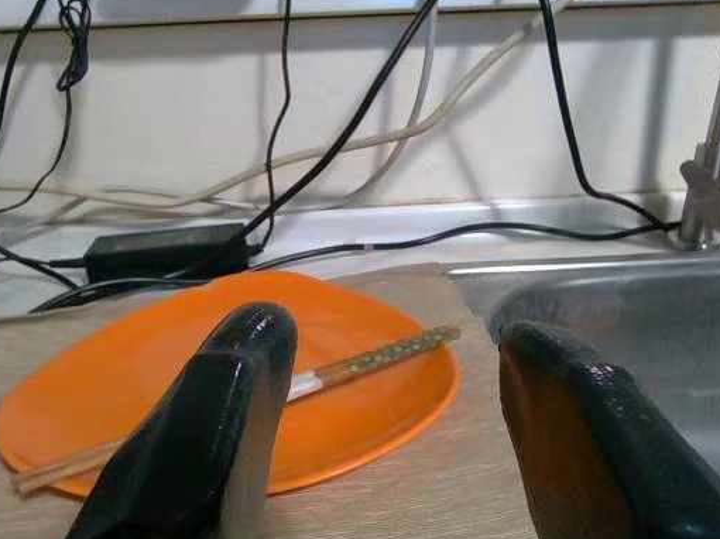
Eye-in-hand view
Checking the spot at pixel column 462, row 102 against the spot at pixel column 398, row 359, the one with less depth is the spot at pixel column 398, row 359.
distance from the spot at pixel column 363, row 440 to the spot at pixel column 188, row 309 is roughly seven inches
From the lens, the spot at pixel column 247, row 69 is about nineteen inches away.
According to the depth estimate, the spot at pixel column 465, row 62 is nineteen inches from the camera.
